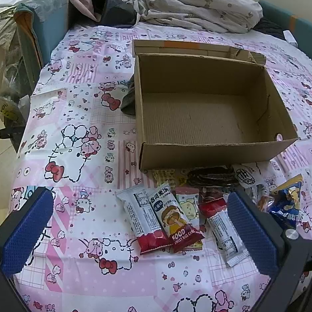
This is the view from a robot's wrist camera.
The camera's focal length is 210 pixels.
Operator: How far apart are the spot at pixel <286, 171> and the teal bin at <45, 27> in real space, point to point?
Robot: 71.4 centimeters.
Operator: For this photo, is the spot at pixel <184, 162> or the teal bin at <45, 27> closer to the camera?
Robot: The spot at pixel <184, 162>.
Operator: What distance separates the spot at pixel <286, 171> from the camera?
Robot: 36.1 centimeters.
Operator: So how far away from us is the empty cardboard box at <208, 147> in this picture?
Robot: 27.7 centimeters.
